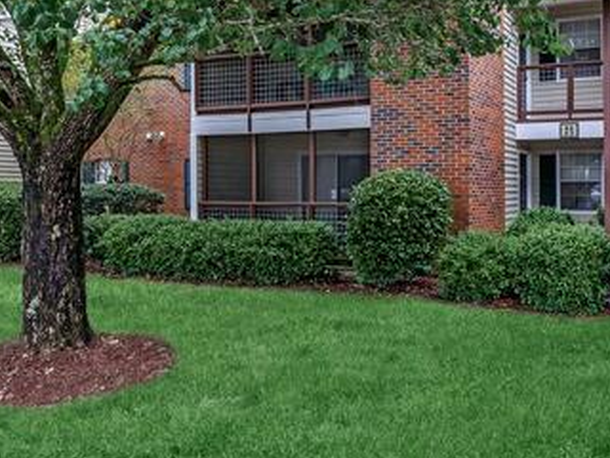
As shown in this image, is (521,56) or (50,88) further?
(521,56)

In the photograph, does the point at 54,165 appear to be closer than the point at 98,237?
Yes

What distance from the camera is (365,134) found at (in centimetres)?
1232

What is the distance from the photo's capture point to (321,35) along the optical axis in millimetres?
6905

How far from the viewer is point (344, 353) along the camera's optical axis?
6.84 meters

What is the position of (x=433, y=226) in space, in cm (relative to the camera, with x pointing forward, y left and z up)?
(984, -174, 4)

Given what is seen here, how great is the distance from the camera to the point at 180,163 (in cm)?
1874

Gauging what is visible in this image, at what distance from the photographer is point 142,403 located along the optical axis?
5807 millimetres

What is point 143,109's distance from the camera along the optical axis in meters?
18.4

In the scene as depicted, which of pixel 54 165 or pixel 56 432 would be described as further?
pixel 54 165

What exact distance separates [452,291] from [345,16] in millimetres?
4986

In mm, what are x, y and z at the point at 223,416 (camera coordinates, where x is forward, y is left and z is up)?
(5366, 546, -1294)

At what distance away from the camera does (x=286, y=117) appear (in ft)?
42.0

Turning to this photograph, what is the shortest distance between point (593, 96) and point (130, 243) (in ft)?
27.4

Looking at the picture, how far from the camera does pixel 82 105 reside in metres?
5.80

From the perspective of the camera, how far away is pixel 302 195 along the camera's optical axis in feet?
43.1

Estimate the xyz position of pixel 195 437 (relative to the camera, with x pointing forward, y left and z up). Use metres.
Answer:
(5.01, 0.69, -1.33)

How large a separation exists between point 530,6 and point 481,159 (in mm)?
6218

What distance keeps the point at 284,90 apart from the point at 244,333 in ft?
20.3

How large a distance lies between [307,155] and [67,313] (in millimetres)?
6701

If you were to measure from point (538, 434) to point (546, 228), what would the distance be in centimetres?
480

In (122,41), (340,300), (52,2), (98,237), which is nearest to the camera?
(52,2)

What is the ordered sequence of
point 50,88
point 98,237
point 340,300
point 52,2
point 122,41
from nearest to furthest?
point 52,2, point 122,41, point 50,88, point 340,300, point 98,237
